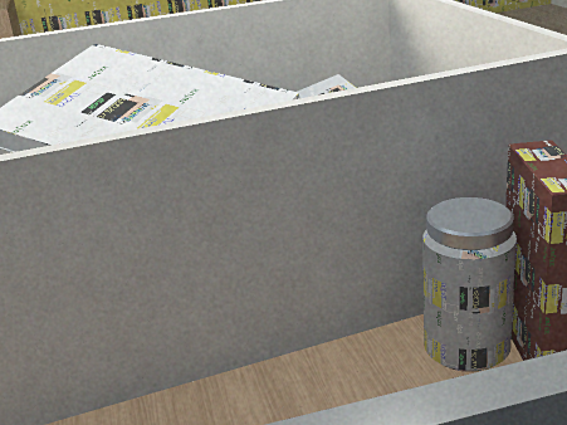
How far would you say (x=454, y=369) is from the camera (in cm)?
64.8

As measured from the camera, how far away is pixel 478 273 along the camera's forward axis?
603 mm

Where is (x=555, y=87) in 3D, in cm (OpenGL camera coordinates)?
(23.4, 10.8, -68.5)

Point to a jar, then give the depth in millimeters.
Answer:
[468, 283], 607 millimeters

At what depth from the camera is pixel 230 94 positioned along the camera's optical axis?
757 mm

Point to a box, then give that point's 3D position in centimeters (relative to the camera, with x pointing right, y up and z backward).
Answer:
[551, 248], at (19.2, -2.6, -56.7)

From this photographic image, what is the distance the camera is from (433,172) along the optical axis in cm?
67.5

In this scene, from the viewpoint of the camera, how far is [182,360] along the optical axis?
2.168ft

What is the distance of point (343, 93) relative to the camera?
0.624 meters

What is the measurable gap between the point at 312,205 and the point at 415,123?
107 mm

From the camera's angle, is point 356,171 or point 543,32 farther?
point 543,32

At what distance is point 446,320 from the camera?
0.630 meters

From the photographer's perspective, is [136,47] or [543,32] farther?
[136,47]

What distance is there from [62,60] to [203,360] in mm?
425

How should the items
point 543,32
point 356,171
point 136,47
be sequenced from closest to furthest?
1. point 356,171
2. point 543,32
3. point 136,47

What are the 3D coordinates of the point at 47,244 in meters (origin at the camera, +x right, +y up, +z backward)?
(-0.169, -0.023, -0.583)

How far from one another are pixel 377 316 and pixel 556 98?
246 millimetres

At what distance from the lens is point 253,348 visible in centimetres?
68.1

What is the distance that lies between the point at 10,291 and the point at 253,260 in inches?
7.21
